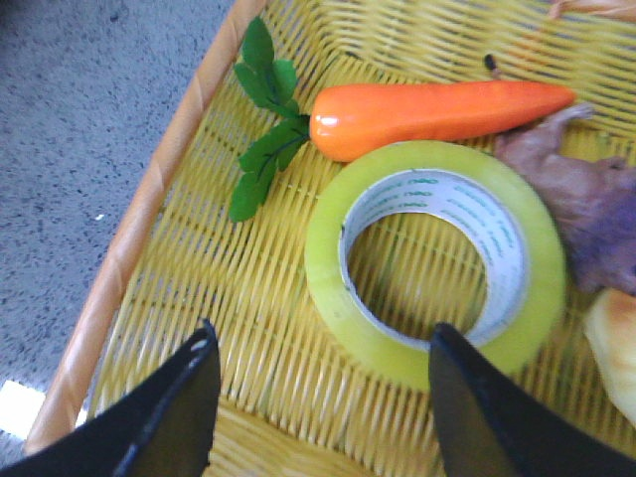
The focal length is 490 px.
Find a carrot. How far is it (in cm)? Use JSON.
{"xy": [356, 119], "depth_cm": 25.0}
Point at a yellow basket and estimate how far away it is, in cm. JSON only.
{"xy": [303, 412], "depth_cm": 23.4}
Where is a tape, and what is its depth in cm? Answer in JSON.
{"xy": [458, 184], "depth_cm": 23.3}
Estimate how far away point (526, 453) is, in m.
0.067
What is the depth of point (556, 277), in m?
0.209
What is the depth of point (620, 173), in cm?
24.4
